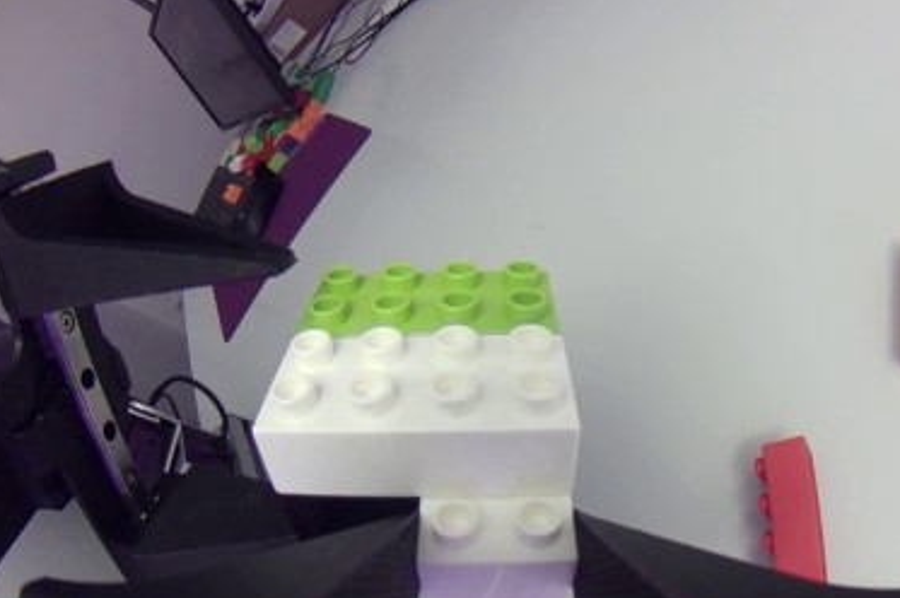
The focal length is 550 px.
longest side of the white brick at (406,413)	6.4 cm.
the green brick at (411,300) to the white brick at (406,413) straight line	4.3 cm.
